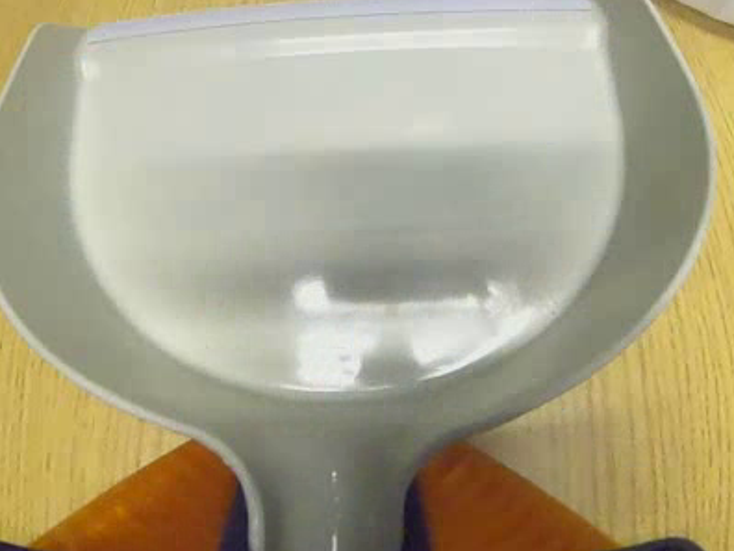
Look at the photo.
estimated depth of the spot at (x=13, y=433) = 16.8 centimeters.
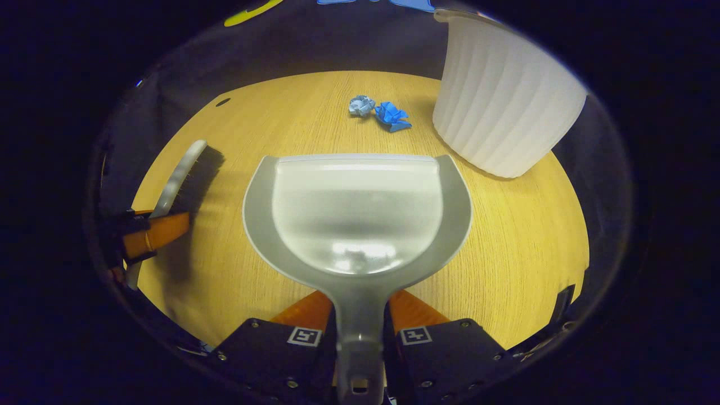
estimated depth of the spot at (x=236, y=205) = 17.4 centimeters.
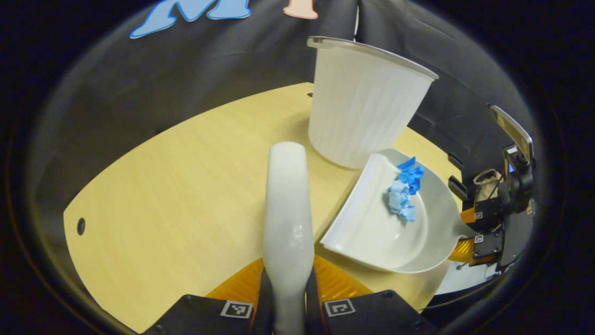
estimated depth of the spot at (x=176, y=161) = 28.3 centimeters.
